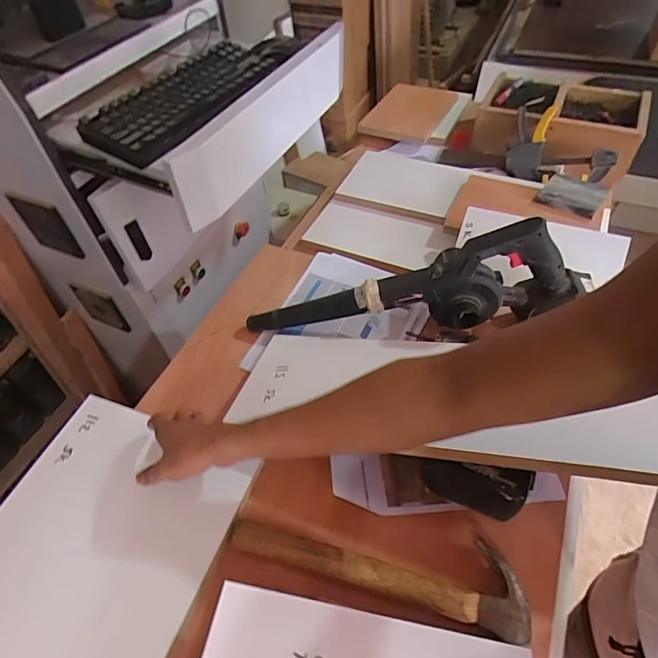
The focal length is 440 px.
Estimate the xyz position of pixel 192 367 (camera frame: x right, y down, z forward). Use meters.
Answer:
(-0.215, 0.060, 0.700)

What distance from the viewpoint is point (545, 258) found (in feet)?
1.903

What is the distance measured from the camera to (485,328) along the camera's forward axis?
717mm

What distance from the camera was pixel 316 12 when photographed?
172.0 centimetres

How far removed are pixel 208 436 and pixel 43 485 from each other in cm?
27.5

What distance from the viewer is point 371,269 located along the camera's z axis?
0.804m

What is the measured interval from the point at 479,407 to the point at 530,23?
1.963m

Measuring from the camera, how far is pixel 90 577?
21.36 inches

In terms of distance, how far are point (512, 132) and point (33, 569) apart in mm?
1117

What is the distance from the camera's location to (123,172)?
2.186 feet

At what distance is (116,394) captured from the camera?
126.9cm

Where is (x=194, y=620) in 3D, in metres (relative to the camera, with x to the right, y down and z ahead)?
(-0.146, 0.317, 0.482)

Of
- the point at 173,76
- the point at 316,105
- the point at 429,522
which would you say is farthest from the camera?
the point at 316,105

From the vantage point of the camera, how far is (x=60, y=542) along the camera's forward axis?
550 mm

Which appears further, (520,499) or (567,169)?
(567,169)

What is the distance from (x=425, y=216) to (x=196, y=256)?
0.524 meters

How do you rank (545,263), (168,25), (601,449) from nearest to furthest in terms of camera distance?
1. (601,449)
2. (545,263)
3. (168,25)

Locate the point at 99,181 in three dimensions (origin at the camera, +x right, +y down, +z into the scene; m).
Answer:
(-0.366, -0.235, 0.706)

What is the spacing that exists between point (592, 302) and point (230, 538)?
0.444m

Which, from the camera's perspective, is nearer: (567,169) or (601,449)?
(601,449)

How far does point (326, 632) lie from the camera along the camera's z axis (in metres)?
0.403

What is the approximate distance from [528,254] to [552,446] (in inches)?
9.97

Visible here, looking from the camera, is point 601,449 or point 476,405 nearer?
point 476,405
